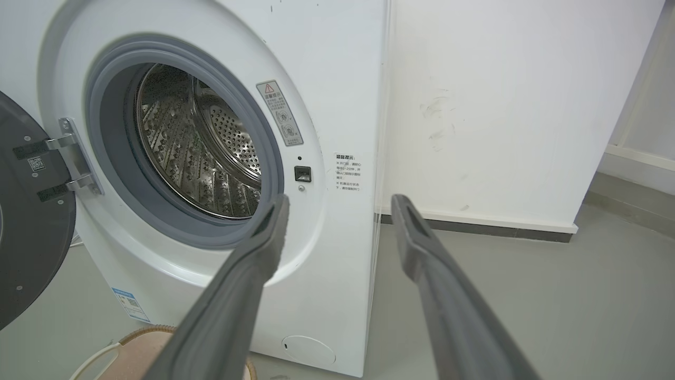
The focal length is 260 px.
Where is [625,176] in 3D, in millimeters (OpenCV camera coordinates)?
(1291, -46, 1095)

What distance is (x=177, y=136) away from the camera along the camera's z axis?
0.705 meters

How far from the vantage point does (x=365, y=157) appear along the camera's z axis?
0.997 ft

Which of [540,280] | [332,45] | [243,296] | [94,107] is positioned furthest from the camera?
[540,280]

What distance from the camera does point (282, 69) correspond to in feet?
0.938

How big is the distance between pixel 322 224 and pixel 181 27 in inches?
11.73

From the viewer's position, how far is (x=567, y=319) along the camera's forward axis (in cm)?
64.9

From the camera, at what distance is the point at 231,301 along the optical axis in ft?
0.217

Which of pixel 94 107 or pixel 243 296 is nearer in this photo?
pixel 243 296

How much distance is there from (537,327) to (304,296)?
61.9 cm

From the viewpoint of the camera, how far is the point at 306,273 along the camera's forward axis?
1.367 ft

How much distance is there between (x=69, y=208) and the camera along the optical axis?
432 mm

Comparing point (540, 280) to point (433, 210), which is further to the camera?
point (433, 210)

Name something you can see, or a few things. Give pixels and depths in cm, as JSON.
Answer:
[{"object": "washer", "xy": [343, 79], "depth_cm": 27.0}]

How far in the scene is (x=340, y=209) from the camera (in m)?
0.345

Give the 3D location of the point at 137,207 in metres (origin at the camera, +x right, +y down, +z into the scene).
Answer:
(-0.363, 0.039, 0.468)

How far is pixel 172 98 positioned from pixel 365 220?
63.5 cm

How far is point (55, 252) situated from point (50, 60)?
31.5 cm
